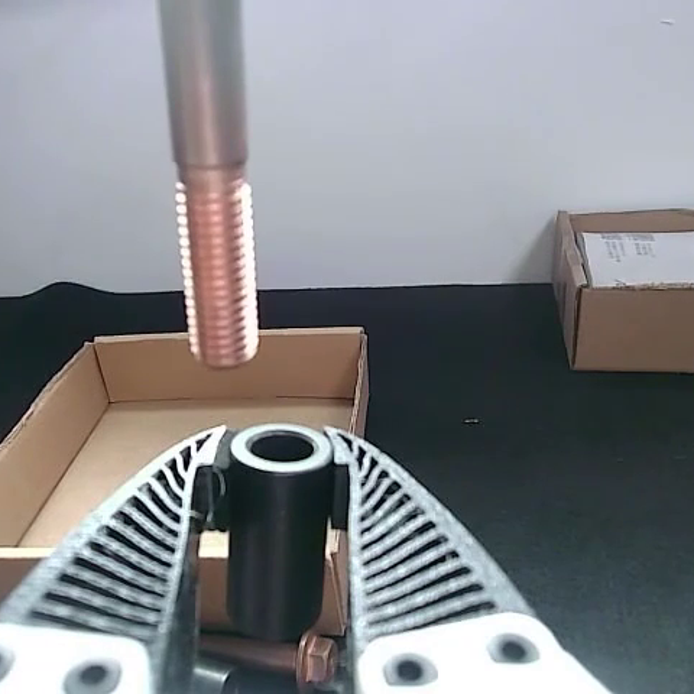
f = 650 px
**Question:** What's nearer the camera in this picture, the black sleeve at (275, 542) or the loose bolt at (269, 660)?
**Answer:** the black sleeve

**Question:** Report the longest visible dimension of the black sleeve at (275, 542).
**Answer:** 42 millimetres

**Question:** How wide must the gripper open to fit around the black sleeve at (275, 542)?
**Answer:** 18 millimetres

